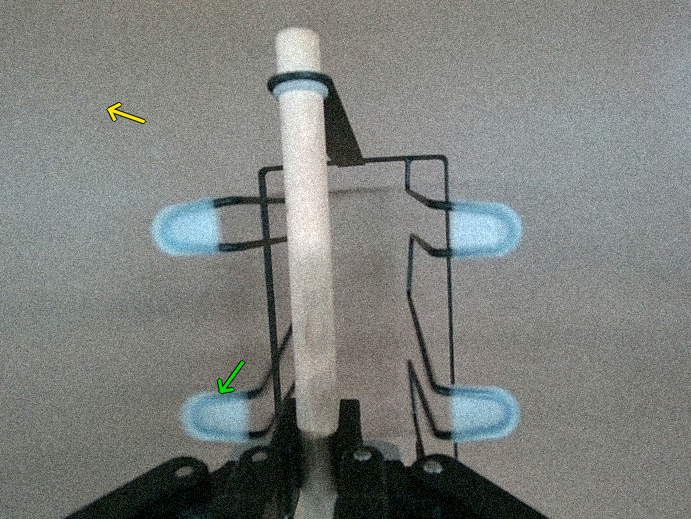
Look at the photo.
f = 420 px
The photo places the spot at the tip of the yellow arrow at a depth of 382 mm.
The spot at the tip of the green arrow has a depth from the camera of 404 mm.
